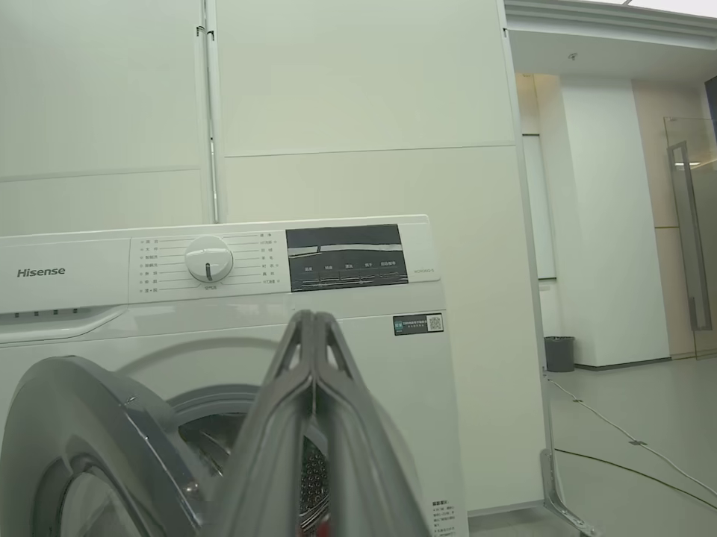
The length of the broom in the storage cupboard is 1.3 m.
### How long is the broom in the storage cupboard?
The broom is 1.3 m long.

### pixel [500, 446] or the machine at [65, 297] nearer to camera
The machine at [65, 297].

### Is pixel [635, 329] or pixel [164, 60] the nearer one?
Pixel [164, 60].

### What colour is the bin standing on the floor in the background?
The bin is dark grey or black.

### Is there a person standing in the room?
No, nobody is visible.

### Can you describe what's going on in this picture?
A gripper points toward a white front-loading appliance whose round door is hanging open, showing a metal drum inside. Pale panels stand behind it, and to the right an open area has a grey floor with cables, a dark bin and a glass door.

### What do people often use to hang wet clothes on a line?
Clothes pegs.

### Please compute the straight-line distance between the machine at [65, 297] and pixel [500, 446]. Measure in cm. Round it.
118 centimetres.

